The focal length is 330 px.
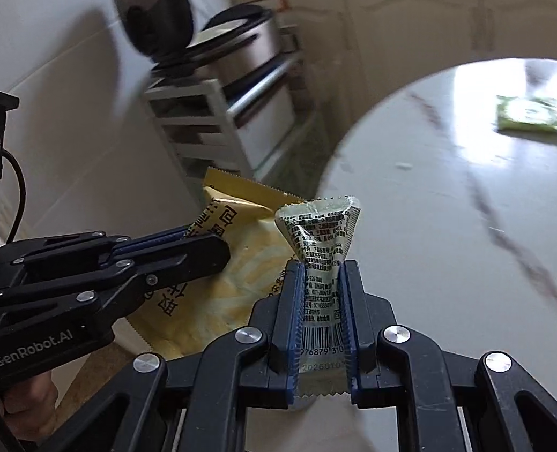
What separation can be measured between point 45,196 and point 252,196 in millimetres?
819

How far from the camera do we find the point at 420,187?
24.5 cm

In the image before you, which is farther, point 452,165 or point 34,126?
point 34,126

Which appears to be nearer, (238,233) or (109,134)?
(238,233)

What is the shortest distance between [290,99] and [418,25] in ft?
1.599

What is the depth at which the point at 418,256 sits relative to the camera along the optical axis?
0.205 metres

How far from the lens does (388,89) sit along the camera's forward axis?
103.6 cm

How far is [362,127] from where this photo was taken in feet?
1.065

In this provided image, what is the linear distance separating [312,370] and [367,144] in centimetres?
24.7

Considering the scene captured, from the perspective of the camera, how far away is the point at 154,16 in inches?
23.47

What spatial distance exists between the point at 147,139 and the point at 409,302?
95.1cm

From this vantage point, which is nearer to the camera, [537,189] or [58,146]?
[537,189]

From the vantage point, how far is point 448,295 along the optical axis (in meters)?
0.179

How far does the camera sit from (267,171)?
39.68 inches

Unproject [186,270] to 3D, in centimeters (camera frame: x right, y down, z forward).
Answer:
(-3.9, 1.9, 13.7)

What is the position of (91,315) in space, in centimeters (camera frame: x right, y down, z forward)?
(-6.7, 3.3, 10.3)

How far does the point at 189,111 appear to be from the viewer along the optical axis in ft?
2.745
